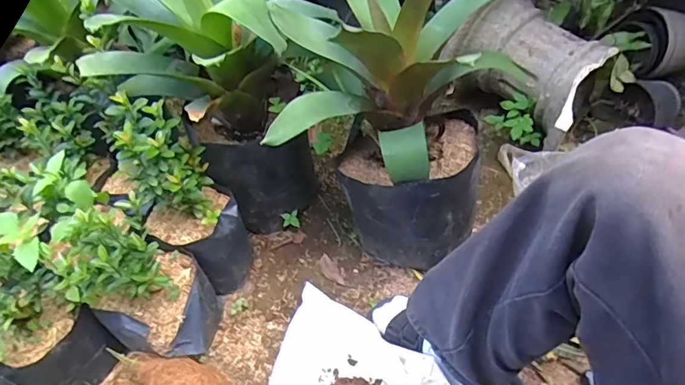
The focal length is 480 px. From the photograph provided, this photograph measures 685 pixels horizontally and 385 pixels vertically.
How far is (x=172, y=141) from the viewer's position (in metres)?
0.77

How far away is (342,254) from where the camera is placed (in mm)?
906

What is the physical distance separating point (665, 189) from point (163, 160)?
0.63 meters

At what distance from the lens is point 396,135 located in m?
0.67

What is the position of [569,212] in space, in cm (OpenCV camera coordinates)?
(16.5, 1.4, 34.7)

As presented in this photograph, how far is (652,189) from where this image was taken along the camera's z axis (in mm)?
303

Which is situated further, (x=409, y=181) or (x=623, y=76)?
(x=623, y=76)

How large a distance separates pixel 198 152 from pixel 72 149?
295 millimetres

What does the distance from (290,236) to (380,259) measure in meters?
0.19

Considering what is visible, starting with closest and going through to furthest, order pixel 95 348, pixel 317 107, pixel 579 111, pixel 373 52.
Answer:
pixel 373 52 < pixel 317 107 < pixel 95 348 < pixel 579 111

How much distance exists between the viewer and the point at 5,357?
661 mm

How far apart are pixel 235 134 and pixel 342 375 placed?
0.45 meters

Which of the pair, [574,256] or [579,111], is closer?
[574,256]

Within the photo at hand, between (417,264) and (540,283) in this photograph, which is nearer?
(540,283)

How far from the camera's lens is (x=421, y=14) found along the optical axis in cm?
61.4

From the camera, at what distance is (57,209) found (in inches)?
26.61

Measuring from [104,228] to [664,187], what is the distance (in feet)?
1.85

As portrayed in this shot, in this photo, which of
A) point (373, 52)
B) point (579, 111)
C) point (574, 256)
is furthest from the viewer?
point (579, 111)

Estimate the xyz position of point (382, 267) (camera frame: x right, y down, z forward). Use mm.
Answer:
(72, 136, 871)

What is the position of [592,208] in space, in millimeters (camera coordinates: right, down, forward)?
(175, 11, 334)

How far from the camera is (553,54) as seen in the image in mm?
927

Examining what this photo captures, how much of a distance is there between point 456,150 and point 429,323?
0.932 feet

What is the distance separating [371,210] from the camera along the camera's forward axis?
0.76 m
